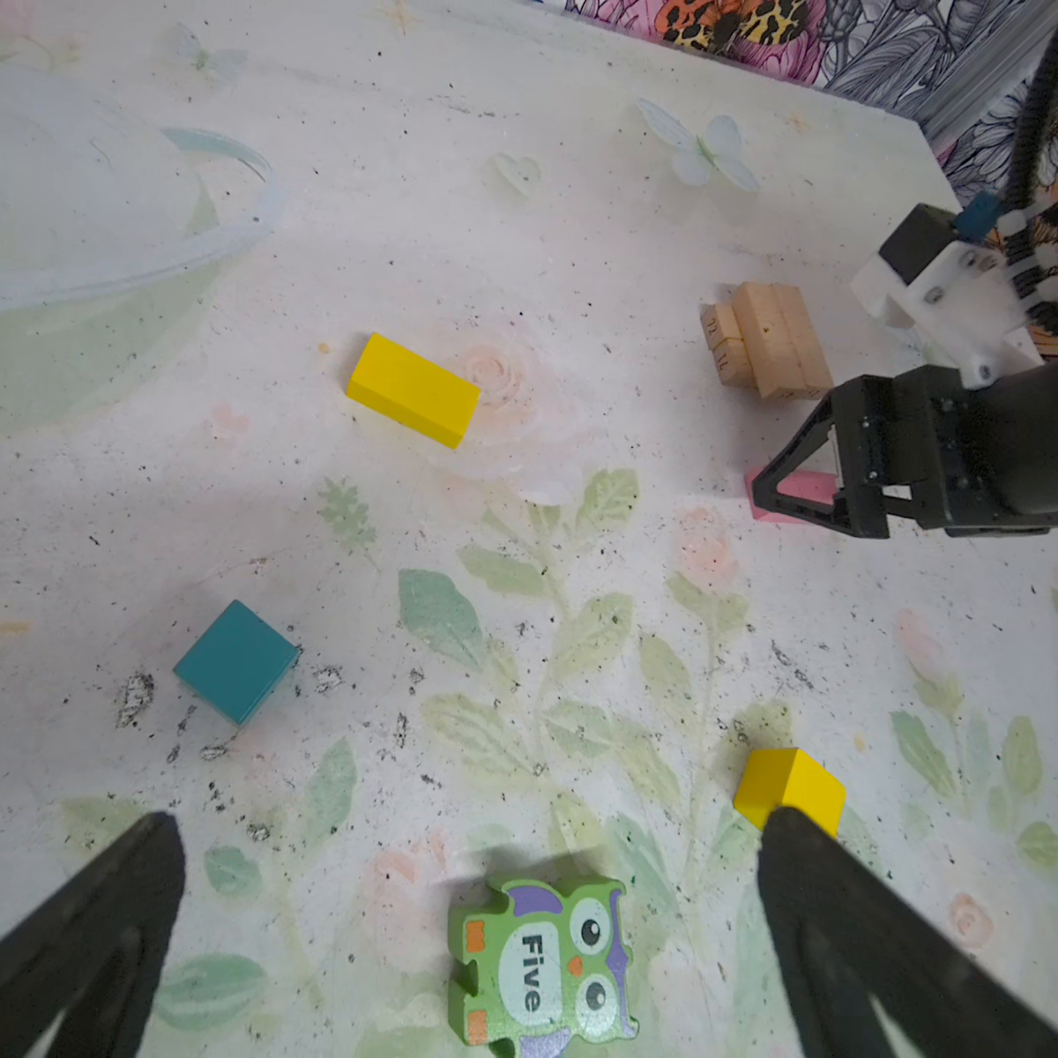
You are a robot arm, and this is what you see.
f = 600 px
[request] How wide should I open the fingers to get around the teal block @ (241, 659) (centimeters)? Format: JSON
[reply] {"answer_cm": 3.0}
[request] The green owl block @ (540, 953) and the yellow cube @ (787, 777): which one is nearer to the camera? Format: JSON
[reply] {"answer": "green owl block"}
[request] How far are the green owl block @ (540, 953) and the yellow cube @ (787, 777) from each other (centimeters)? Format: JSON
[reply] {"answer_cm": 13.5}
